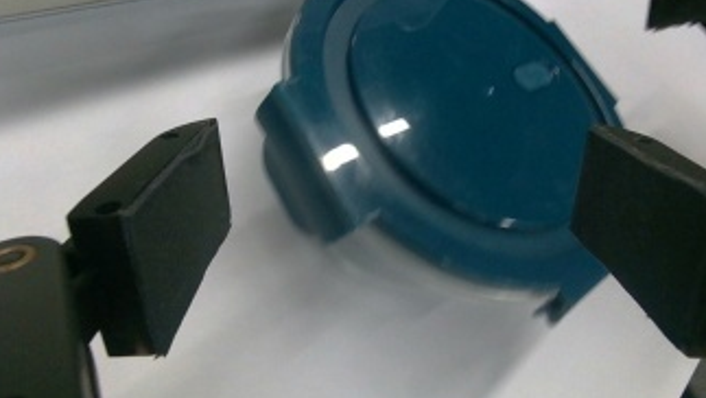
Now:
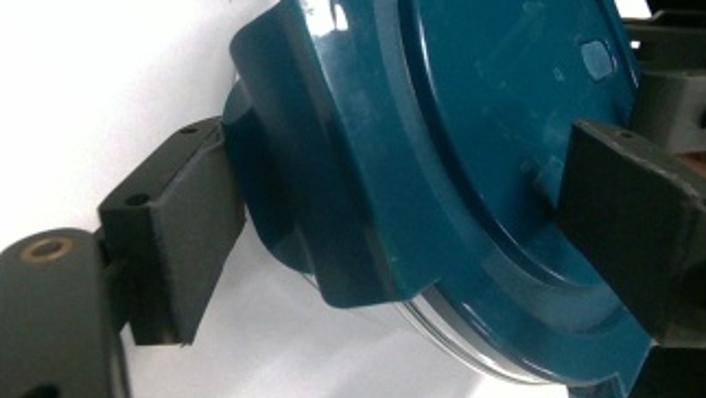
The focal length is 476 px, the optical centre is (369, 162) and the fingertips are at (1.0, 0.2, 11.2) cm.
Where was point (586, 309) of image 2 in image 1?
[539, 246]
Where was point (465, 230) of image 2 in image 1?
[416, 199]
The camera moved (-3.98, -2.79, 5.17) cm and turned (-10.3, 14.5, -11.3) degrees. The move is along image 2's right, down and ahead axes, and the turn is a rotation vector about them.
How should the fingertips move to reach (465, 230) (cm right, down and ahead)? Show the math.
In image 1: (416, 199)
Lens distortion: small
With the camera's turn undone = (416, 199) rotated by (10.3, -14.5, 11.3) degrees = (296, 110)
Disparity in x = 296 - 465 = -169 px
Pixels from centre = 296 - 369 = -73 px
Depth = (focal length * move right - pixels from centre * move ahead) / disparity = (476 * (-3.98) - (-73) * 5.17) / (-169) = (-1894.48 - (-377.41)) / (-169) = -1517.07 / (-169) = 9.0 cm
Right of the camera = (x - centre x) * depth / focal length = (465 - 369) * 9.0 / 476 = 1.8 cm
Down from the camera = (y - centre y) * depth / focal length = (230 - 162) * 9.0 / 476 = 1.3 cm
Offset = (right, down, depth) - fingertips = (1.8, 1.3, 9.0) - (1.0, 0.2, 11.2) = (0.8, 1.1, -2.2) cm
Between the fingers? yes
